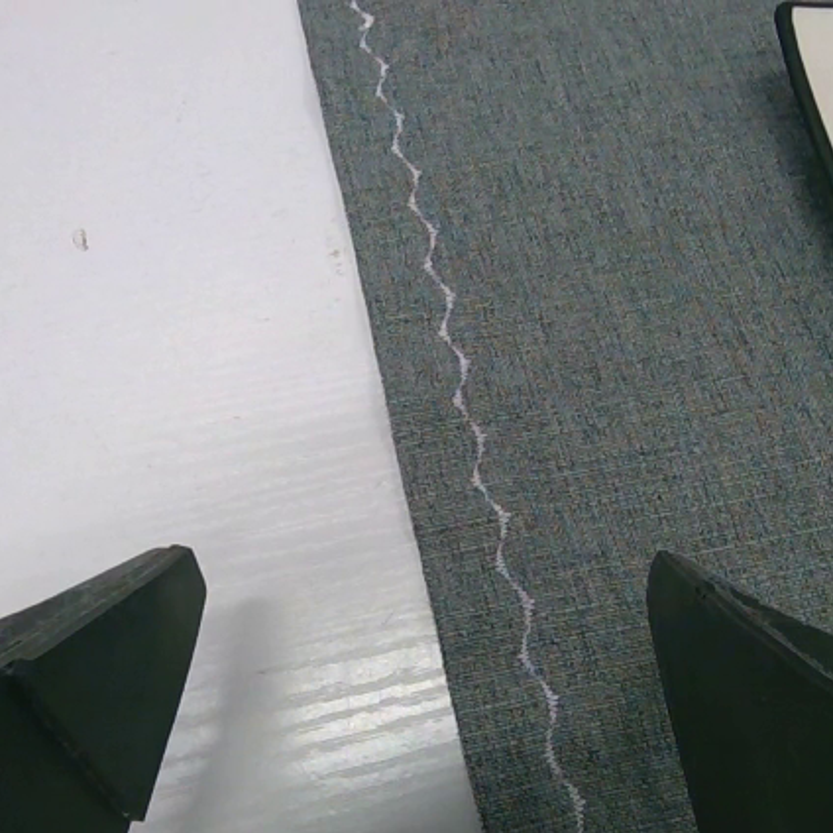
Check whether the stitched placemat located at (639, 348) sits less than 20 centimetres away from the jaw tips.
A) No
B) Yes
B) Yes
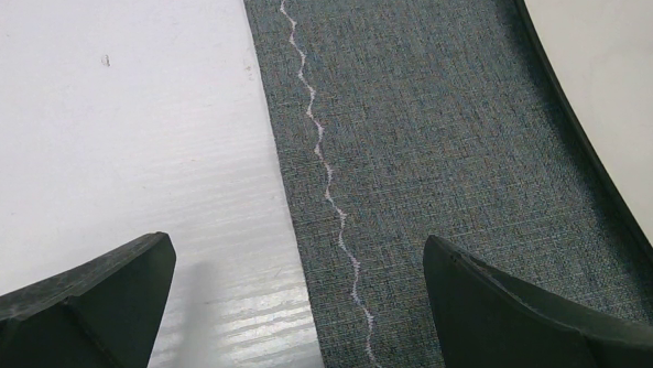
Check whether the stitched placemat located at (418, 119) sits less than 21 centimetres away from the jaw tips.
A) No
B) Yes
B) Yes
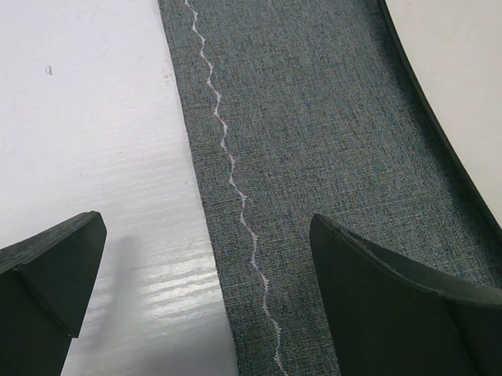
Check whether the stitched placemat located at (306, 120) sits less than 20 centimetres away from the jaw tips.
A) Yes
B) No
A) Yes
